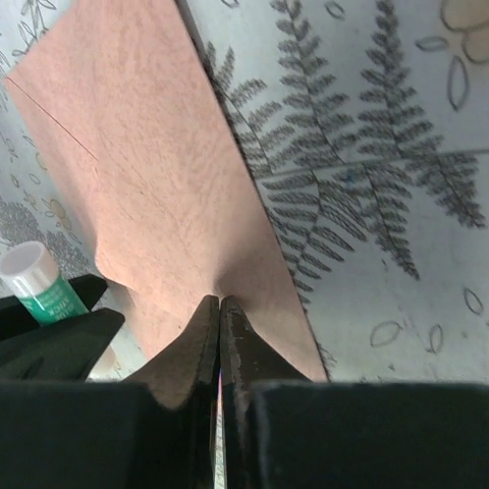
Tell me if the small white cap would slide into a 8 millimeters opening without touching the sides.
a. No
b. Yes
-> a
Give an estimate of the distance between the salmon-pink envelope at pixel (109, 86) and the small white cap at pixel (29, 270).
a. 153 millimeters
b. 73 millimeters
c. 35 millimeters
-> b
